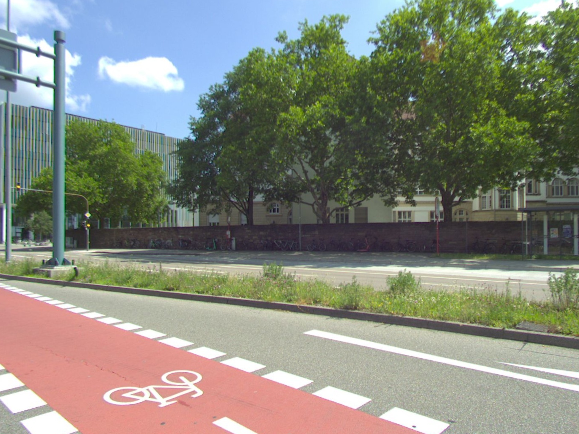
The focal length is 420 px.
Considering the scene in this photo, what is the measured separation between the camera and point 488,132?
22.1m

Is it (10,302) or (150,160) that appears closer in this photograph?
(10,302)

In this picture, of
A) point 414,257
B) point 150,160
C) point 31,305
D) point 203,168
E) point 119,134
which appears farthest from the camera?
point 150,160

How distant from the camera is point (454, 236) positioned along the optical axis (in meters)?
29.4

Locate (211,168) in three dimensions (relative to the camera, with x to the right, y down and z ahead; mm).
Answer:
(-6337, -3868, 35376)

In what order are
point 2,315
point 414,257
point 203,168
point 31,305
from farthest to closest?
point 203,168 → point 414,257 → point 31,305 → point 2,315

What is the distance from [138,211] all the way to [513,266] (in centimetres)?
5747

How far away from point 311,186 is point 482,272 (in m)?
20.2

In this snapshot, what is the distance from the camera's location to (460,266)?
1938cm

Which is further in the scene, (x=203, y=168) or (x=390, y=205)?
(x=390, y=205)

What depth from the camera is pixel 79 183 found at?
4814 centimetres

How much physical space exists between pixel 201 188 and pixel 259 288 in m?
28.8

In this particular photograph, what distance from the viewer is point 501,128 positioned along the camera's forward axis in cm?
2249

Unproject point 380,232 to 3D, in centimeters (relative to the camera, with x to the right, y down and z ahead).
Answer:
(700, 114, 3187)

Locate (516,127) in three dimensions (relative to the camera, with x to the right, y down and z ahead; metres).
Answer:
(12.05, -4.63, 21.81)

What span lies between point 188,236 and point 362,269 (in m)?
26.2

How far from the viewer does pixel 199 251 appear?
41250mm

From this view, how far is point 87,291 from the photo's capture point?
10.7 meters

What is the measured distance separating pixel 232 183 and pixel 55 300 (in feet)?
71.7

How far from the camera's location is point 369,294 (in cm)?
832

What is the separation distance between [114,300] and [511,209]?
54.9 m

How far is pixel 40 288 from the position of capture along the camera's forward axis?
1179 centimetres

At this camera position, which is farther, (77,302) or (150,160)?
(150,160)
